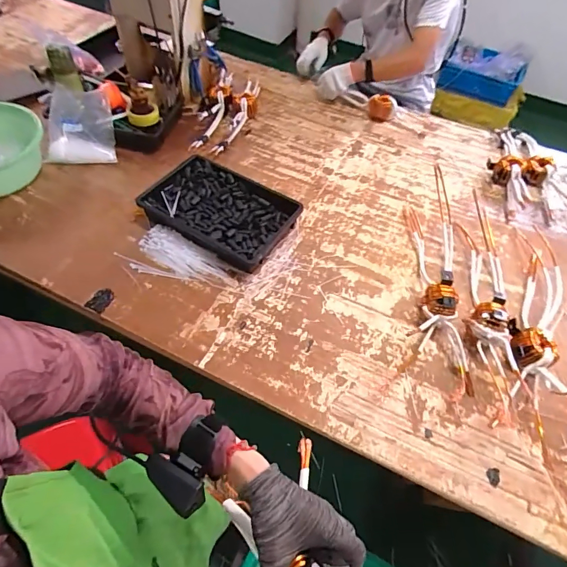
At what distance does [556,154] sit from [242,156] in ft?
3.43

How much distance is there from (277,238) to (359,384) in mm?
421

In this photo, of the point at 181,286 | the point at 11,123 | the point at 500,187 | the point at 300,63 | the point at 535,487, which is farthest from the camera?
the point at 300,63

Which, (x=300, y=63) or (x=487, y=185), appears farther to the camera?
(x=300, y=63)

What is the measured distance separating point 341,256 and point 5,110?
100.5 centimetres

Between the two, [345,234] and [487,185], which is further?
[487,185]

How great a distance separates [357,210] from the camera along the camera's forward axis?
111.0 cm

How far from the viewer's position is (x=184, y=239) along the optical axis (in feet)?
3.21

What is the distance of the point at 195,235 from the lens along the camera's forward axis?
0.97m

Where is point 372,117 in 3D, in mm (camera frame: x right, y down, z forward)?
(314, -584, 1371)

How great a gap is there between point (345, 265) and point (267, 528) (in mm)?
700

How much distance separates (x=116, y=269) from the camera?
3.077ft

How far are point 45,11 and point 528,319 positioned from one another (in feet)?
6.93

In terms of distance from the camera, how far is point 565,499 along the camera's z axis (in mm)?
691

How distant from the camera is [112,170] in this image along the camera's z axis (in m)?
1.14

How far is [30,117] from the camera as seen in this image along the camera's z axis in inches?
42.23

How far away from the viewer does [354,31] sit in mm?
1654

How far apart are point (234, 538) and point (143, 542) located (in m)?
0.93

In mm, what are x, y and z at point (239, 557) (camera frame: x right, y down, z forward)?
(-118, 742, 1053)

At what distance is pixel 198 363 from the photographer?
2.641 ft

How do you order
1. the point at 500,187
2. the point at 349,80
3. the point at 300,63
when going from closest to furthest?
the point at 500,187 < the point at 349,80 < the point at 300,63

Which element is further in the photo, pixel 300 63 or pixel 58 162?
pixel 300 63

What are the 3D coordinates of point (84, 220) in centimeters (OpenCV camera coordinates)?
(-52.9, -16.7, 103.7)
